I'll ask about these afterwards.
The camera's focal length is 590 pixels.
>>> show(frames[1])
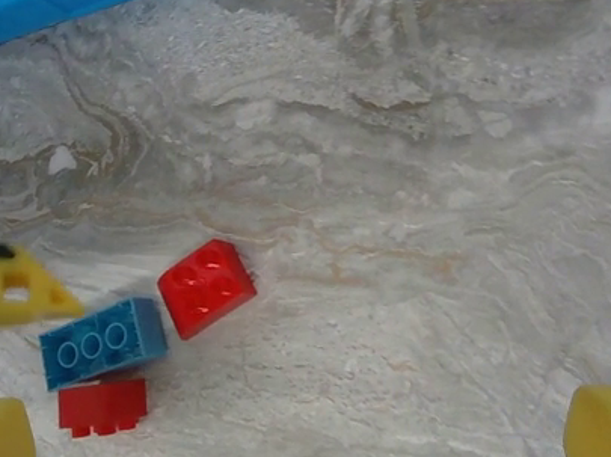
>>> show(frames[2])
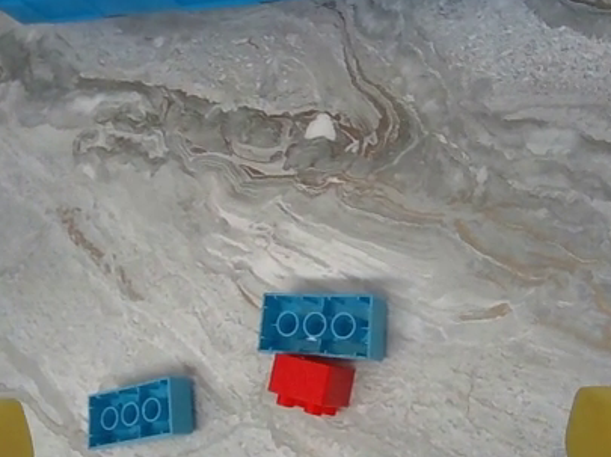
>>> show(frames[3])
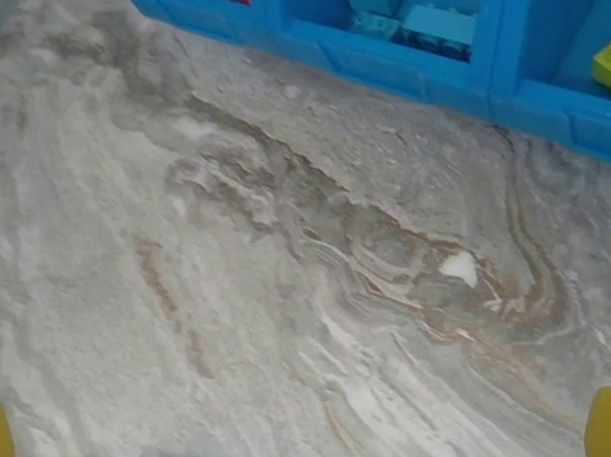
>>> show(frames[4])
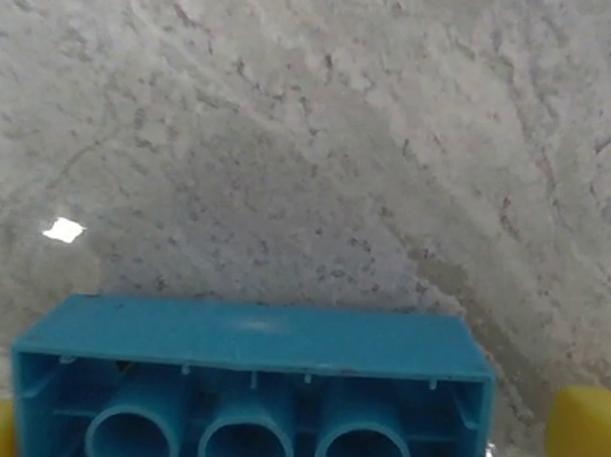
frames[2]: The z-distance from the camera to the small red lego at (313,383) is 28.7 centimeters.
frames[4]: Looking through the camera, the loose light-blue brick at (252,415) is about 8.1 centimeters away.
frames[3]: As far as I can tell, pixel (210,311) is 38.2 centimeters from the camera.
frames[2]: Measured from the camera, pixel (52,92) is 50.6 centimeters away.
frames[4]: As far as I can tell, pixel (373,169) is 9.4 centimeters from the camera.
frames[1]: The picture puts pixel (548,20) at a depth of 27.0 centimeters.
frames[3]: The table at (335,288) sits 35.8 centimeters from the camera.
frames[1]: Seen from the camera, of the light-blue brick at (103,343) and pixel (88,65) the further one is pixel (88,65).
